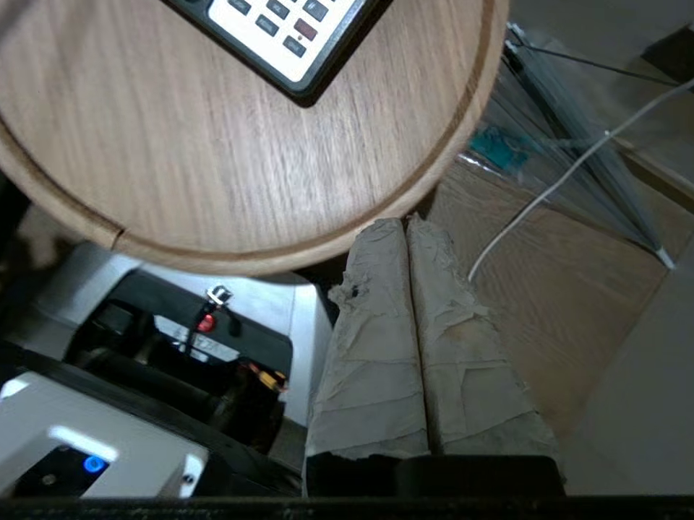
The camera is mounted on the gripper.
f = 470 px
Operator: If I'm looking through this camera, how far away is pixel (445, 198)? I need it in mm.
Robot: around 915 millimetres
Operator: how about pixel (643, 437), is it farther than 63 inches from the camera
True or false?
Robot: false
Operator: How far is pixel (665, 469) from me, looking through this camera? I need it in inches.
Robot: around 28.2 inches
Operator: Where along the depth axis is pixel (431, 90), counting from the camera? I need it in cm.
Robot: around 33.4 centimetres
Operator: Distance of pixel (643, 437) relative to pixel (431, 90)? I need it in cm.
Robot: around 77.8 centimetres
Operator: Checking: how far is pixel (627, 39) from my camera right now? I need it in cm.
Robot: around 58.8 centimetres
